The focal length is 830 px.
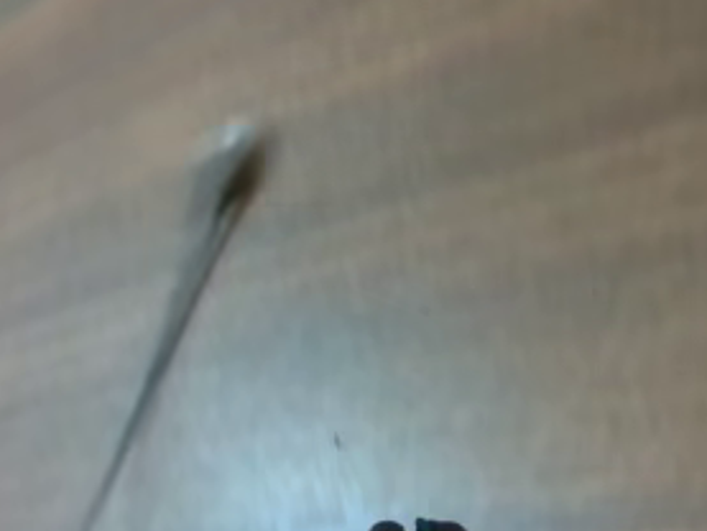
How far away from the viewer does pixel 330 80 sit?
0.300 m

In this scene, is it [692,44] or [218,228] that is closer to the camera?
[692,44]

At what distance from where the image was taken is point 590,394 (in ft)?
0.621

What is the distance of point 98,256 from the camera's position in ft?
1.119

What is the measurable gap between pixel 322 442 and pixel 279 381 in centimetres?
2.8

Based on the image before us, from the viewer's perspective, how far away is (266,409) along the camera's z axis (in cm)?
25.0

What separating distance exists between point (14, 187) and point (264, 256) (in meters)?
0.193

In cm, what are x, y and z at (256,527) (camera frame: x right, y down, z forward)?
(-2.6, 7.3, 23.3)

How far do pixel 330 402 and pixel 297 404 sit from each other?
1.2 cm

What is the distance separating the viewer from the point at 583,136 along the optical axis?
0.222 m

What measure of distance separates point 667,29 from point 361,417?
13.5 centimetres

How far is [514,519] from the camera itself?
0.188 m

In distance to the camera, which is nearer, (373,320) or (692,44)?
(692,44)

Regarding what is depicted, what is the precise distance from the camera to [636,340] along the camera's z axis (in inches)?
7.38

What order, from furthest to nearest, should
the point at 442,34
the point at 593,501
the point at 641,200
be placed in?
1. the point at 442,34
2. the point at 641,200
3. the point at 593,501

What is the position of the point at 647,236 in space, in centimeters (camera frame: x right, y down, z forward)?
(7.2, -0.7, 19.7)

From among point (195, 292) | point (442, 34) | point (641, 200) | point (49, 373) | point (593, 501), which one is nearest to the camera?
point (593, 501)

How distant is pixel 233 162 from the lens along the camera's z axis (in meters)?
0.314

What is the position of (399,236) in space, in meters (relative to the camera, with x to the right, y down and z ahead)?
(0.014, -0.009, 0.247)

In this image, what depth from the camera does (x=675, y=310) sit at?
18.5cm

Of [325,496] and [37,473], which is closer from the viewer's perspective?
[325,496]

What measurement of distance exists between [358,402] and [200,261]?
0.098 meters

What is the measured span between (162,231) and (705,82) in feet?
0.669
